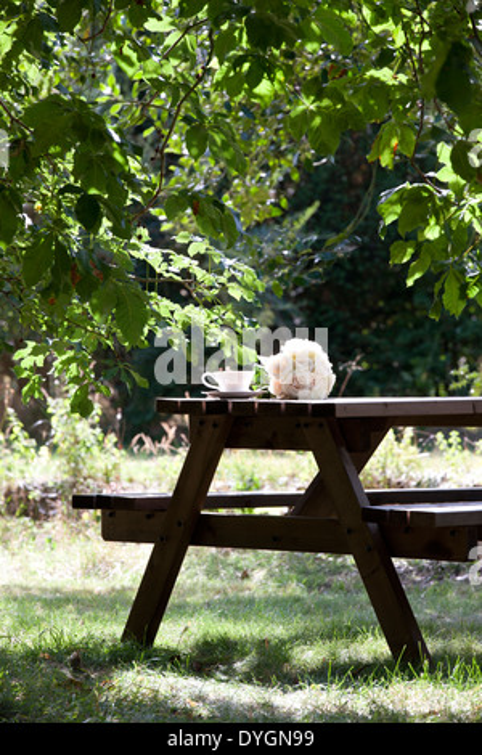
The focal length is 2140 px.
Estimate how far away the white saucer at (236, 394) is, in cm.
828.9
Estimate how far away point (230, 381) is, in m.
8.344
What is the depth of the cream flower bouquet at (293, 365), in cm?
829.7
